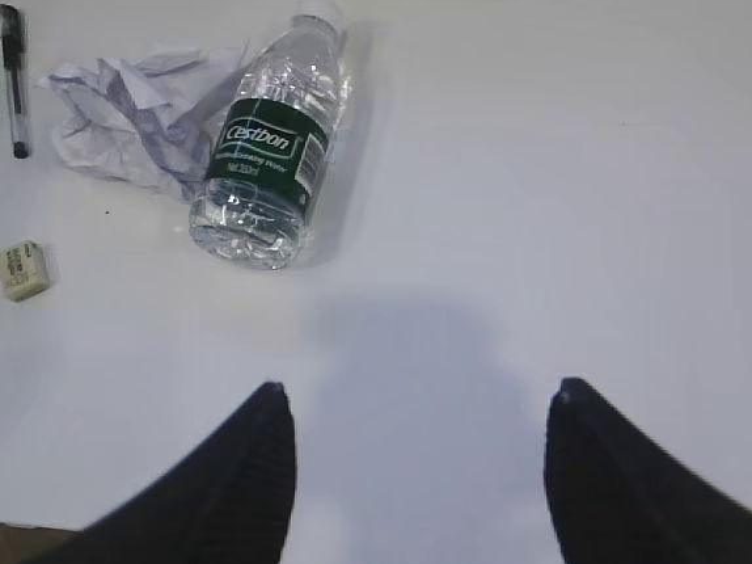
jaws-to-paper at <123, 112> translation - 149mm left / 4mm up / 248mm forward.
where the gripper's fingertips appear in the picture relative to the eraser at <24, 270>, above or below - Below.
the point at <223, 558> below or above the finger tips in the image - Below.
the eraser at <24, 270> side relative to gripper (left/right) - Left.
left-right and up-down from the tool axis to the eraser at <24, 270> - 231mm left / 93mm down.
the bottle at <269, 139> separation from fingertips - 260mm.
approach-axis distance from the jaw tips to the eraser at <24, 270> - 261mm.
